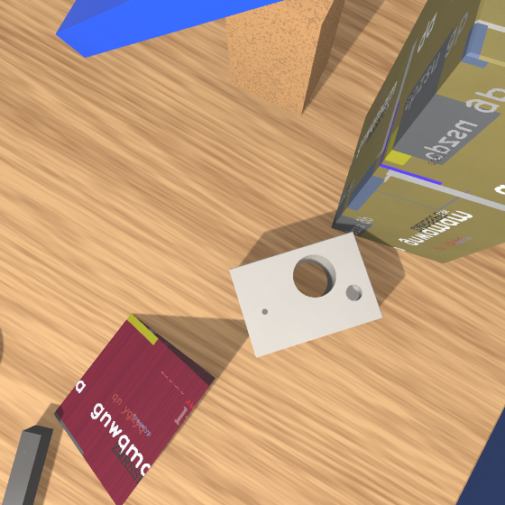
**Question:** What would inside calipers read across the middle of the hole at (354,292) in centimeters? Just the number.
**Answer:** 1

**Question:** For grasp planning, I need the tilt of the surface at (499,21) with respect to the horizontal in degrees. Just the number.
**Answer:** 0

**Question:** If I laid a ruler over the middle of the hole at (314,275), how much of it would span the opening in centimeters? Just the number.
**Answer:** 3

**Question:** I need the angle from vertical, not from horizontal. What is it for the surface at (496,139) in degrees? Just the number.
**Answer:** 0

